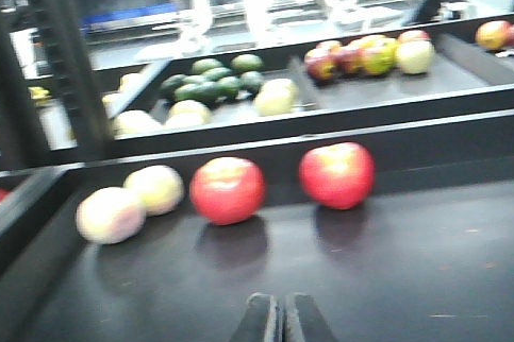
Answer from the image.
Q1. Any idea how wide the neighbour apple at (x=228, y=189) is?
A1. 0.106 meters

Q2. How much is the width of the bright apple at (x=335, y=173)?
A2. 0.104 meters

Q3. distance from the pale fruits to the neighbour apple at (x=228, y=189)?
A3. 0.161 meters

